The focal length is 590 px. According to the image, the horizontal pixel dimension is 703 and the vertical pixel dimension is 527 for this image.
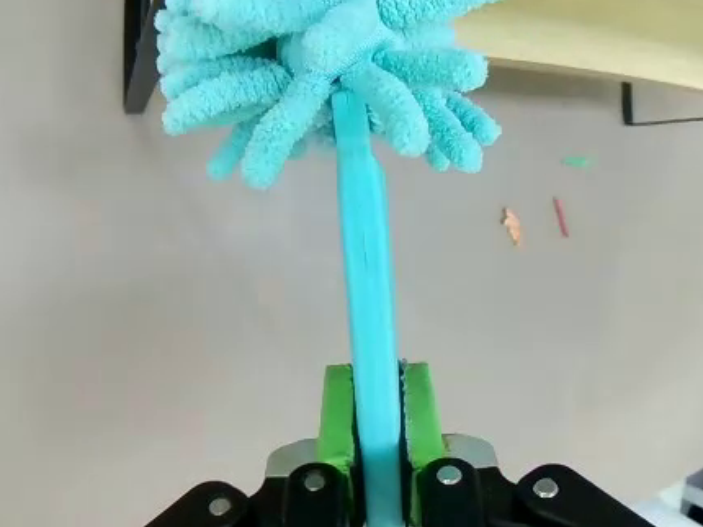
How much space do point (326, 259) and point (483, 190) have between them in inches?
5.08

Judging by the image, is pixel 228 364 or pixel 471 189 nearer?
pixel 228 364

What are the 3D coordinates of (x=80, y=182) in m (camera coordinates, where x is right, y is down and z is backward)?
(-0.153, -0.045, -0.310)

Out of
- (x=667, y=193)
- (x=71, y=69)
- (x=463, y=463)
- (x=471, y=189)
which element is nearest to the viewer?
(x=463, y=463)

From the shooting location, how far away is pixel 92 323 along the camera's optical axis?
0.322 meters

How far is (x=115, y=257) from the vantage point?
0.324 m

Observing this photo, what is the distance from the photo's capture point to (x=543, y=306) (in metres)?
0.456

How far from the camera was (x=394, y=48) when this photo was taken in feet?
0.398

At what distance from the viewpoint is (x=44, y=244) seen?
30.6cm

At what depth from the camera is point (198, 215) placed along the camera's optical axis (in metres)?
0.341

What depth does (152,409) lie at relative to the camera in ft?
1.123

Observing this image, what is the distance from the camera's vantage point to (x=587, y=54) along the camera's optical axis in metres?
0.242

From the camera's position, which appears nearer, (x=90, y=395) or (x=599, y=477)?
(x=90, y=395)

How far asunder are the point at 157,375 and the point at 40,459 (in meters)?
0.094

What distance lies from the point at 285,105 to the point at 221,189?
0.237 metres

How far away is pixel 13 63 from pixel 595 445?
21.77 inches

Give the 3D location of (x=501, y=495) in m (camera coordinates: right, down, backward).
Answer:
(0.028, 0.043, -0.102)

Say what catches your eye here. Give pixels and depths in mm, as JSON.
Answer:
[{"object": "fluffy teal microfibre duster", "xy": [329, 13], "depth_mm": 110}]
